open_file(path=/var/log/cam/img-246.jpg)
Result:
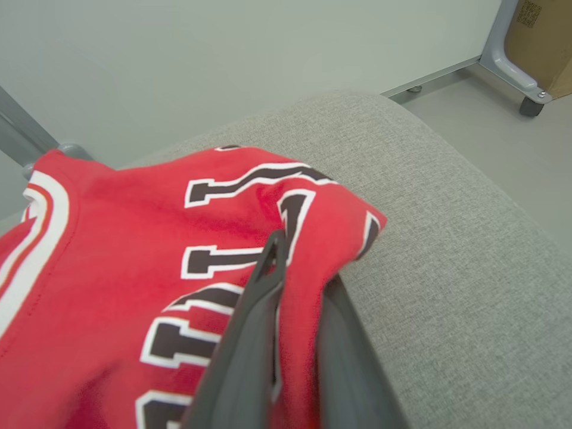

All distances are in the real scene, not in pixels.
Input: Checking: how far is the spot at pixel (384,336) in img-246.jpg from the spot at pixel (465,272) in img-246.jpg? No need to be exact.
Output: roughly 6 centimeters
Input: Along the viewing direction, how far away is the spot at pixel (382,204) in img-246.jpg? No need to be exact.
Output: roughly 18 centimeters
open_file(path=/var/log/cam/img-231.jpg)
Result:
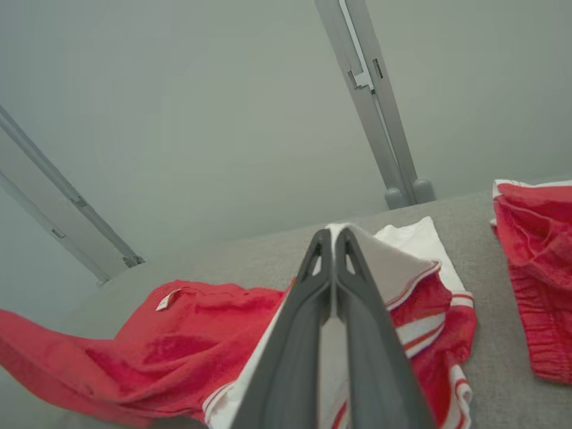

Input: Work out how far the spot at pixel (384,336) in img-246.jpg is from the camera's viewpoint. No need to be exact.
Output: roughly 14 centimeters
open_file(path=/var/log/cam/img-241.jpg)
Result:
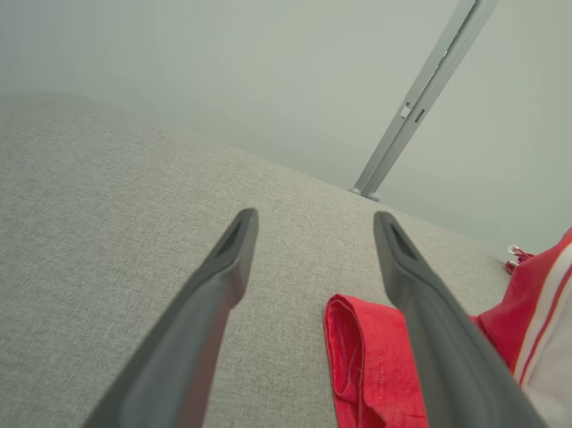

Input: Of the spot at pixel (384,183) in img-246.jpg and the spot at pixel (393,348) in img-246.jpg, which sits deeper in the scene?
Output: the spot at pixel (384,183) in img-246.jpg
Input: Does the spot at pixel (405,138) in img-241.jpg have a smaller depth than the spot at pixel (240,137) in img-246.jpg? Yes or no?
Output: no
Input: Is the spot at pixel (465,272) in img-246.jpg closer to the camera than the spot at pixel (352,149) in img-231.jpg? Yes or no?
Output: yes
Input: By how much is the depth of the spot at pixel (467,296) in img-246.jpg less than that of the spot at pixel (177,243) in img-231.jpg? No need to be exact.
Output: 78 centimeters
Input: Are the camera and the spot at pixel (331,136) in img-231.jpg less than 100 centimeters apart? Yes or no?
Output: yes
